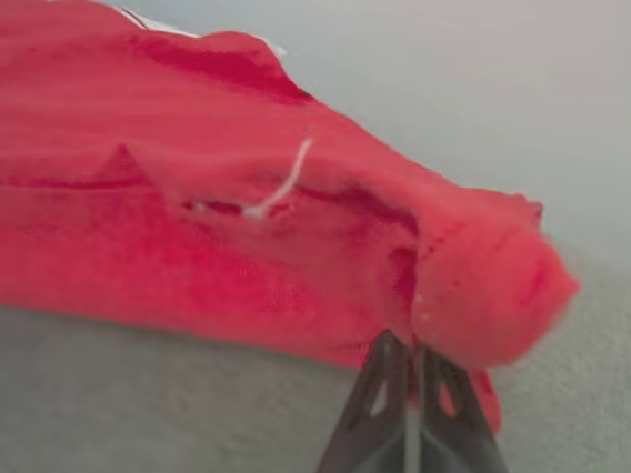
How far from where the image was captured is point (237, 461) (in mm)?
189

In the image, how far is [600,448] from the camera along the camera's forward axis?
0.20m

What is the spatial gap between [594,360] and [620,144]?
9.00 inches

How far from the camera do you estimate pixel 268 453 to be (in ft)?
0.62

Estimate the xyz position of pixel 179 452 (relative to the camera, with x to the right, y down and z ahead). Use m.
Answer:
(-0.045, 0.072, 0.190)

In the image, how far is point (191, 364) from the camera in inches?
8.40

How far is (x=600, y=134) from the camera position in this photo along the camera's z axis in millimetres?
390

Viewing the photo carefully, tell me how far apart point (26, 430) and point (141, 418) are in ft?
0.12

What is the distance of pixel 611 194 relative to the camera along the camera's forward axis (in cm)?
41.5

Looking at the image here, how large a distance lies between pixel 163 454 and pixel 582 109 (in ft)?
1.18

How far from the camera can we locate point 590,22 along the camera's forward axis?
34.7 centimetres

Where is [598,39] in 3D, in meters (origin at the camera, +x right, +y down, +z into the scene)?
(0.192, -0.135, 0.350)

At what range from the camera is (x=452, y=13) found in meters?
0.40

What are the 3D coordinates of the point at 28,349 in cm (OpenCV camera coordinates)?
(-10.4, 4.2, 21.7)

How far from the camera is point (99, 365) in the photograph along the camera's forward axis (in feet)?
0.70

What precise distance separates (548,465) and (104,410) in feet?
0.52
